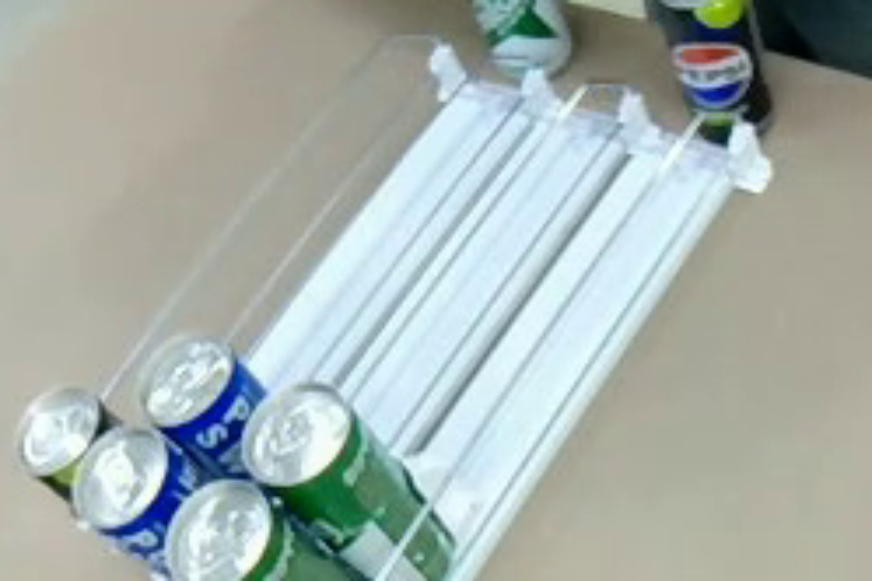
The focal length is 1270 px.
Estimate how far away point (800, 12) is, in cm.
81.6
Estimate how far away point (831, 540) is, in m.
0.599
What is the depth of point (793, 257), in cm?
68.3
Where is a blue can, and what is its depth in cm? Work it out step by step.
Pixel: (201, 393)
Edge pixels: (173, 437), (245, 365)
Apparent span = sqrt((245 - 173)^2 + (437 - 365)^2) = 102 px
Real span: about 4.6 cm
Distance from the camera = focal length * real span / apparent span = 1270 * 4.6 / 102 = 57.3 cm
